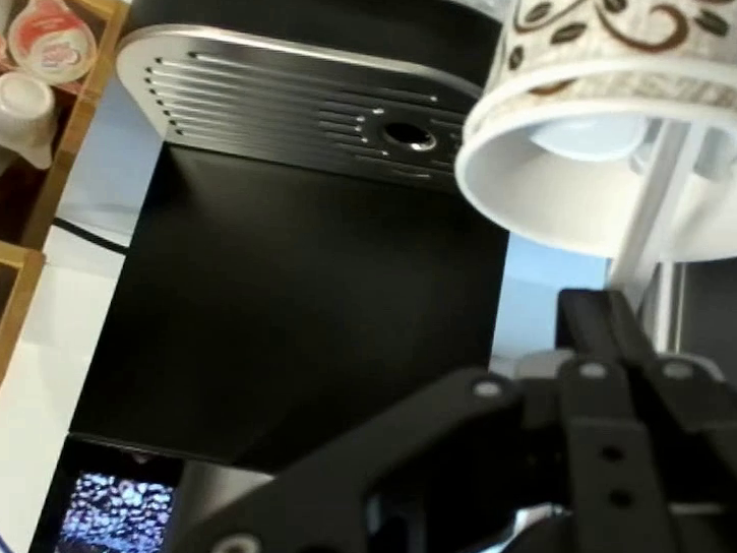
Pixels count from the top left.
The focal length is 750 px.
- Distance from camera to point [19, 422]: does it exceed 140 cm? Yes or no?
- No
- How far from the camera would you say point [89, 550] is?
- 38.2 cm
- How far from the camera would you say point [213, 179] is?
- 42.9 cm
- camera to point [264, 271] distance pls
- 41.4 cm
